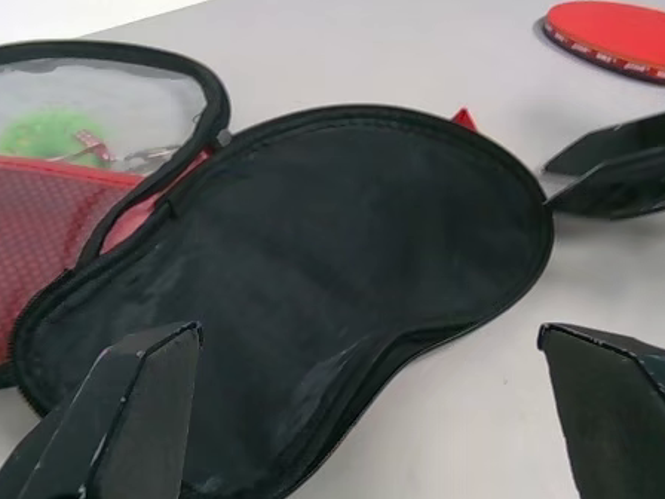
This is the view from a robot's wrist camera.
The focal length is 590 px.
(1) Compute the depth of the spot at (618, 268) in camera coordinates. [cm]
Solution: Roughly 28cm
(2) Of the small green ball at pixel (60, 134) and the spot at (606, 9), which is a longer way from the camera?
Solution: The spot at (606, 9)
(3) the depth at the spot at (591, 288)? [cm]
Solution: Roughly 26cm
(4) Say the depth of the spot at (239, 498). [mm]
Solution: Roughly 174mm
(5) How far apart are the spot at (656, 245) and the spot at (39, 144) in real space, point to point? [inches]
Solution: Roughly 13in
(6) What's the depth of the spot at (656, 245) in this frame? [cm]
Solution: Roughly 29cm
